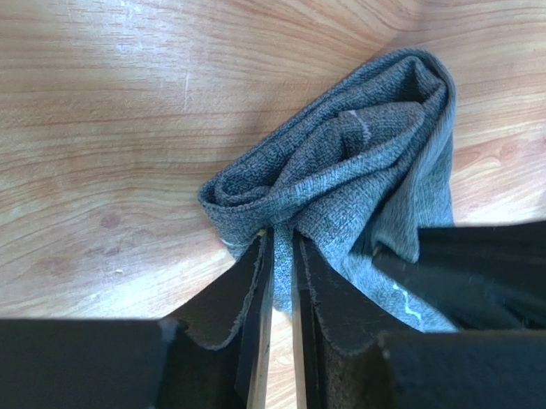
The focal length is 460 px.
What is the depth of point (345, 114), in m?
0.149
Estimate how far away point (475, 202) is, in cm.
27.4
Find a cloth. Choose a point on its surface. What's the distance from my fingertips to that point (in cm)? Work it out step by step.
Where the fingertips would meet: pixel (282, 241), depth ≈ 14.9 cm
Cloth: pixel (342, 179), depth ≈ 14.0 cm
Forward = object depth - fingertip depth = 14.0 - 14.9 = -0.9 cm
Right of the fingertips ≈ 1.8 cm
Down from the fingertips ≈ -2.0 cm
Straight-line distance = √(forward² + right² + down²) = √((-0.9)² + 1.8² + (-2.0)²) = 2.8 cm
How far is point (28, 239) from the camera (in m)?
0.114
